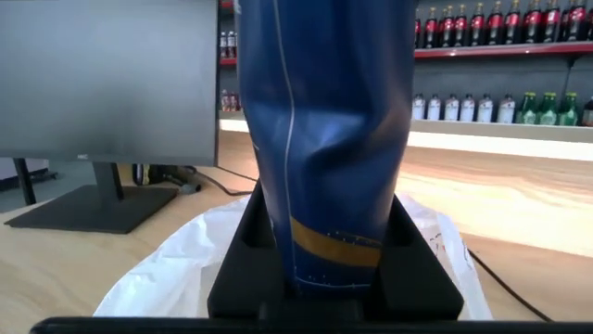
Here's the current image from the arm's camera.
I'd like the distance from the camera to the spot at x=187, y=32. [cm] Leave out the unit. 51.8
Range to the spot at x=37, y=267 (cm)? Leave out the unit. 42.4
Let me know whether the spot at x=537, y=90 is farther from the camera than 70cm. yes
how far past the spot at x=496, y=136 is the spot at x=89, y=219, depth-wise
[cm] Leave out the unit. 18.5
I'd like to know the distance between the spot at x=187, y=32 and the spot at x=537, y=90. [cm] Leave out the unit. 175.7
